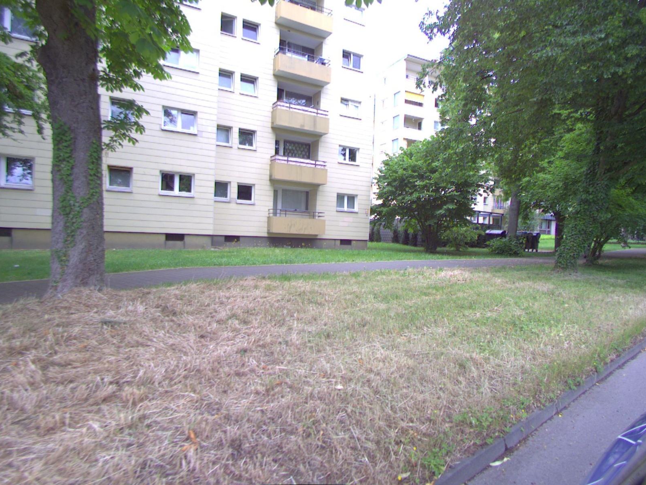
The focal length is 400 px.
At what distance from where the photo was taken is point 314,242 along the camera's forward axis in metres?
22.1

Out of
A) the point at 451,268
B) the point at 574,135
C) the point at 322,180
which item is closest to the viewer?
the point at 451,268

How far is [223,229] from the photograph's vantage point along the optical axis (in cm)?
1951

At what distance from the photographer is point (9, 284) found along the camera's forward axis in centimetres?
731

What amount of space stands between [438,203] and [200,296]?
62.1 feet

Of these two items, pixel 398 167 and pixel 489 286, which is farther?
pixel 398 167

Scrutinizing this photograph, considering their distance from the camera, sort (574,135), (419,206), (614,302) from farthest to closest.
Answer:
(419,206)
(574,135)
(614,302)

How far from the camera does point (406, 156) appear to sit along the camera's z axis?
21.2 meters

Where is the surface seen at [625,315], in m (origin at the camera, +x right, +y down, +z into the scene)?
(4.77, 1.12, 6.53)

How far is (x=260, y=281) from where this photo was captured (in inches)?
308

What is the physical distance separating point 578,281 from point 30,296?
11.2 meters

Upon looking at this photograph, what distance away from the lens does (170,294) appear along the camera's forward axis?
5759 millimetres

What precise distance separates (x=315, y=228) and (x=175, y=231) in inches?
285

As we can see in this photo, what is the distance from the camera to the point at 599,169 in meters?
11.7

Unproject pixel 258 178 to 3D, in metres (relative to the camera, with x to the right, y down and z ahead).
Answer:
(-3.33, -3.14, 20.31)

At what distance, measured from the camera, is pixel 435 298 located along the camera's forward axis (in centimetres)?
646

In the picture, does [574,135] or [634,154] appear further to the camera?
[574,135]

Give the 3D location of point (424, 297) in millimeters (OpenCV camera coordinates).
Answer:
(1662, 876, 6678)

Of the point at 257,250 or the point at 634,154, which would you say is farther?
the point at 257,250

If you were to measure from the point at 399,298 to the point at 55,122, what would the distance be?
5406mm

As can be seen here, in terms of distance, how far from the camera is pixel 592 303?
7.14 meters

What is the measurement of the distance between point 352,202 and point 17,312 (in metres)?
20.2

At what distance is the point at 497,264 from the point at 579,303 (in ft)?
28.4
